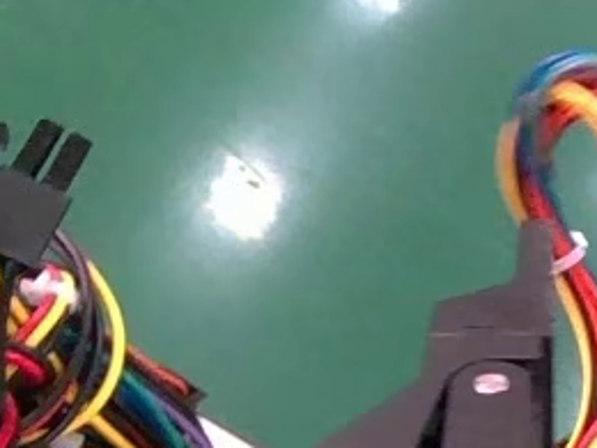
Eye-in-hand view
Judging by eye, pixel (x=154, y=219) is 1.4 m from the camera.
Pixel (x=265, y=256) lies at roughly 1.5 m from the camera.
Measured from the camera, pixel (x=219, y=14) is 1.7 m away.
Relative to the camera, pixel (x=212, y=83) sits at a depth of 1.6 m.
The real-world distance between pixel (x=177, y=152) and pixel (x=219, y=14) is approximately 0.3 m.
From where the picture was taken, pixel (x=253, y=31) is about 1.7 m away.
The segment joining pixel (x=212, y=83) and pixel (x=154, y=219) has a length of 0.3 m.
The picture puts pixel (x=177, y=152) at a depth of 1.5 m.
